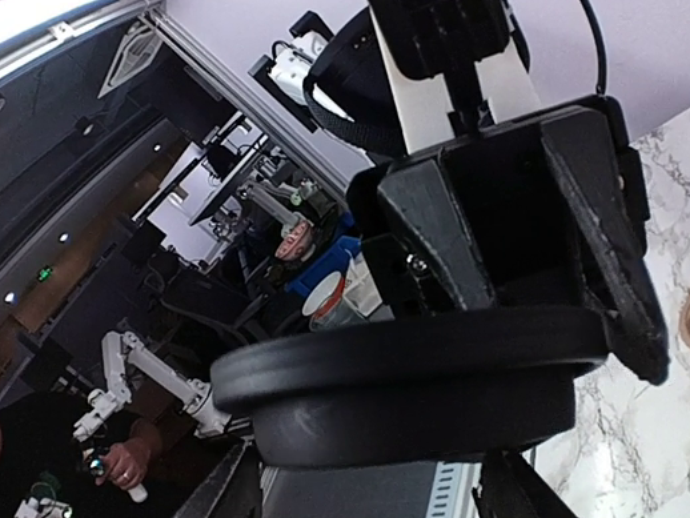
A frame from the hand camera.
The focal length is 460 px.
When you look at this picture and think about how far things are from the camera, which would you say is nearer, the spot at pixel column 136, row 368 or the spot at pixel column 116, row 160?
spot at pixel column 136, row 368
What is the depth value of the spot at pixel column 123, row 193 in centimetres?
461.6
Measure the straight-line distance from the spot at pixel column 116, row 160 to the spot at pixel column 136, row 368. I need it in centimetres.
419.3
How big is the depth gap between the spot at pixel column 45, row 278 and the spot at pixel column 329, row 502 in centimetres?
361.9
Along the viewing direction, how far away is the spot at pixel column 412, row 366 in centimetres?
6.2
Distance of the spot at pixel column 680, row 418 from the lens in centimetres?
30.3
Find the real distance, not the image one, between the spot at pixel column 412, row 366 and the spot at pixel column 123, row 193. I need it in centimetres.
521.8
